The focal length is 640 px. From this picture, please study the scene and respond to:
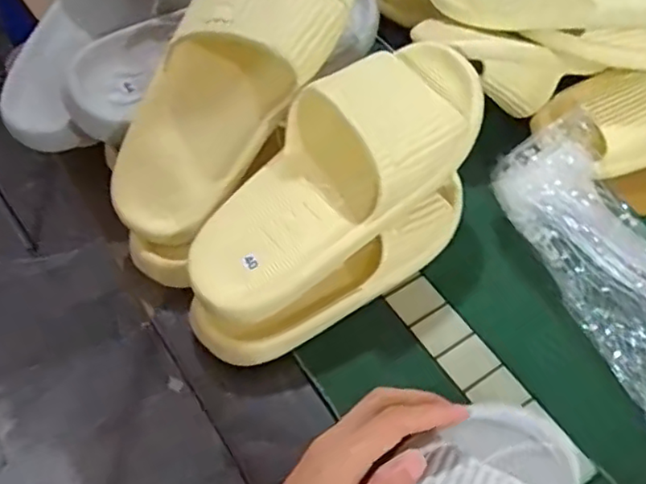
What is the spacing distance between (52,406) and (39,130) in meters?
0.84

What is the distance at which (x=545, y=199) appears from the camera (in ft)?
1.67

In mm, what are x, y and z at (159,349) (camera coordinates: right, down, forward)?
(-317, 209, 1259)

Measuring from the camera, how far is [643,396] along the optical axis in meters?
0.45

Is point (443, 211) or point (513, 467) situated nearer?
point (513, 467)

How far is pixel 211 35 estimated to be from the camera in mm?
446

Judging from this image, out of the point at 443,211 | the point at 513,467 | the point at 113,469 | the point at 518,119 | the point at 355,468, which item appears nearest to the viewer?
the point at 355,468

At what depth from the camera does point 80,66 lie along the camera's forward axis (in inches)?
20.18

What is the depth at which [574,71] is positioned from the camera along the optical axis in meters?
0.62

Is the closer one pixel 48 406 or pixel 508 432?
pixel 508 432

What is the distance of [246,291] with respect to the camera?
438 mm

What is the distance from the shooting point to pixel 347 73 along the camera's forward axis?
1.539 feet

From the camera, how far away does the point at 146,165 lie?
50.0cm

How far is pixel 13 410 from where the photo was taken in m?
1.22

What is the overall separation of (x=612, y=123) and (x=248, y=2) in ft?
1.11

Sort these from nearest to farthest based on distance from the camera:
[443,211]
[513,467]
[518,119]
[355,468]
[355,468] < [513,467] < [443,211] < [518,119]

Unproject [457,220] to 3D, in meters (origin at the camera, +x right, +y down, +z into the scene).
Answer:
(0.111, -0.018, 0.529)

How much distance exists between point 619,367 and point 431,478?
17.8 centimetres

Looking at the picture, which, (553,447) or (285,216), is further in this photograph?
(285,216)

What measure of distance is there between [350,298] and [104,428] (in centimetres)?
88.2

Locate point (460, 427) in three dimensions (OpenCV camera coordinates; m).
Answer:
(0.088, 0.119, 0.412)

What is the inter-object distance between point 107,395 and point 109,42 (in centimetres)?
85.8

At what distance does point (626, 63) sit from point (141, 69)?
0.45 meters
